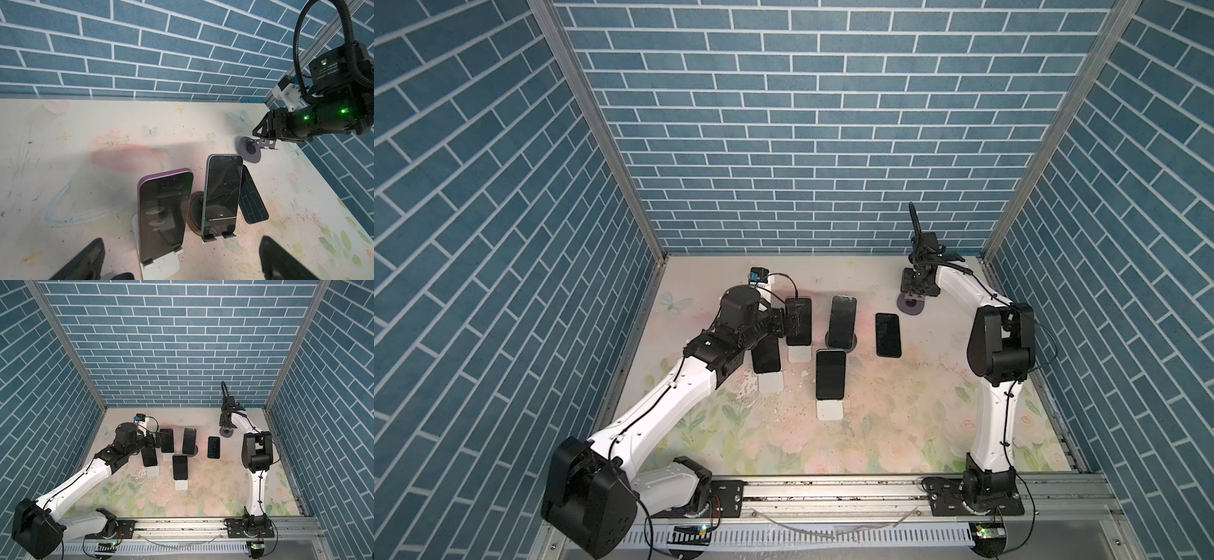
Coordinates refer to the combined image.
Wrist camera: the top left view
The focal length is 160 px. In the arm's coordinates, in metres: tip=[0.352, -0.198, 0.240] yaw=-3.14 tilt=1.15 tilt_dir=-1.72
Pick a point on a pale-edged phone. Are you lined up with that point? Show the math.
Pale-edged phone: at (223, 194)
Spot straight below the gripper: (142, 262)
Error right in the picture: about 0.122 m
Error up in the picture: about 0.094 m
Picture right, in the arm's axes = (cos(yaw), sin(yaw)) = (cos(-3.14), sin(-3.14)) = (-1.000, -0.002)
Picture up, in the arm's axes = (-sin(yaw), cos(yaw)) = (0.002, -1.000)
Move = error right * picture right + error up * picture up = 0.122 * (-1.000, -0.002) + 0.094 * (0.002, -1.000) = (-0.122, -0.094) m
Goal = tip + move = (0.352, -0.198) + (-0.122, -0.094) = (0.230, -0.292) m
Distance to move = sqrt((-0.122)^2 + (-0.094)^2) = 0.154 m
Lined up (within 0.02 m)? 0.154 >= 0.02, so no
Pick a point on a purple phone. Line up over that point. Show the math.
Purple phone: at (165, 210)
Spot straight below the gripper: (142, 262)
Error right in the picture: about 0.011 m
Error up in the picture: about 0.047 m
Picture right, in the arm's axes = (cos(yaw), sin(yaw)) = (cos(-3.14), sin(-3.14)) = (-1.000, -0.002)
Picture up, in the arm's axes = (-sin(yaw), cos(yaw)) = (0.002, -1.000)
Move = error right * picture right + error up * picture up = 0.011 * (-1.000, -0.002) + 0.047 * (0.002, -1.000) = (-0.011, -0.047) m
Goal = tip + move = (0.352, -0.198) + (-0.011, -0.047) = (0.341, -0.245) m
Distance to move = sqrt((-0.011)^2 + (-0.047)^2) = 0.048 m
Already lined up (within 0.02 m)? 0.048 >= 0.02, so no
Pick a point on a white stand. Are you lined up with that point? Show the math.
White stand: at (161, 264)
Spot straight below the gripper: (142, 262)
Error right in the picture: about 0.038 m
Error up in the picture: about 0.001 m
Picture right, in the arm's axes = (cos(yaw), sin(yaw)) = (cos(-3.14), sin(-3.14)) = (-1.000, -0.002)
Picture up, in the arm's axes = (-sin(yaw), cos(yaw)) = (0.002, -1.000)
Move = error right * picture right + error up * picture up = 0.038 * (-1.000, -0.002) + 0.001 * (0.002, -1.000) = (-0.038, -0.001) m
Goal = tip + move = (0.352, -0.198) + (-0.038, -0.001) = (0.314, -0.199) m
Distance to move = sqrt((-0.038)^2 + (-0.001)^2) = 0.038 m
Lined up (within 0.02 m)? 0.038 >= 0.02, so no
